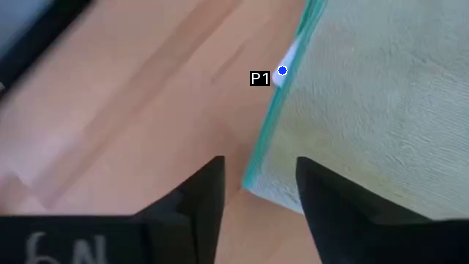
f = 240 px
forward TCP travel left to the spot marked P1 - 8.1 cm
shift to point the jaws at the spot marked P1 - right 2.4 cm and up 3.7 cm
